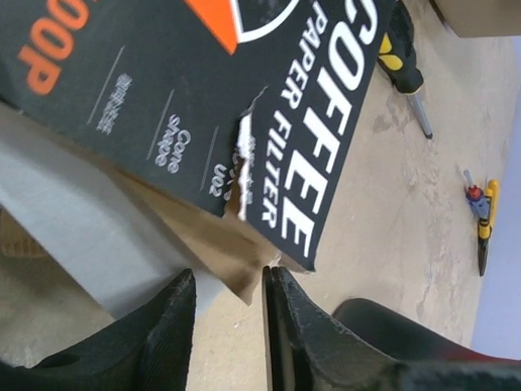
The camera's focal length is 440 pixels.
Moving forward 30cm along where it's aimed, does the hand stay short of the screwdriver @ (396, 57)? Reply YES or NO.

NO

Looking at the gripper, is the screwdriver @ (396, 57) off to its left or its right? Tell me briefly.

Hmm, right.

